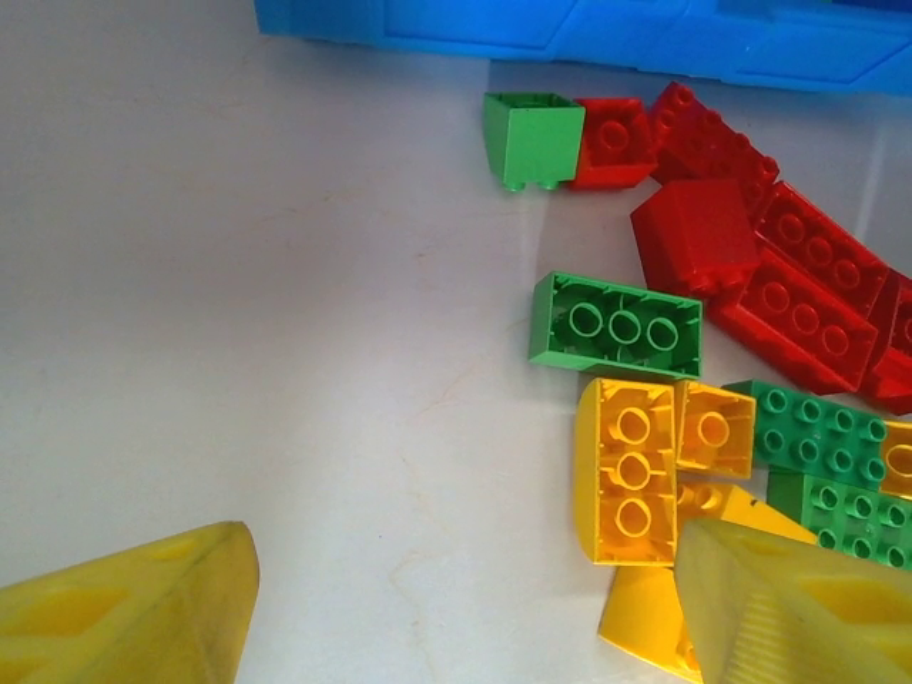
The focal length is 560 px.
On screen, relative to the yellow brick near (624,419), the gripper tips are lower.
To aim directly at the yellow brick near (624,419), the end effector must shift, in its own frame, down.
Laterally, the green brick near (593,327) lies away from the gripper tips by 5 centimeters right.
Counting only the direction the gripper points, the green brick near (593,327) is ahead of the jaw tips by 12 centimeters.
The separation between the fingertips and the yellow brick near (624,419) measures 13 centimeters.
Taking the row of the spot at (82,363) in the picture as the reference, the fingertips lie below it.
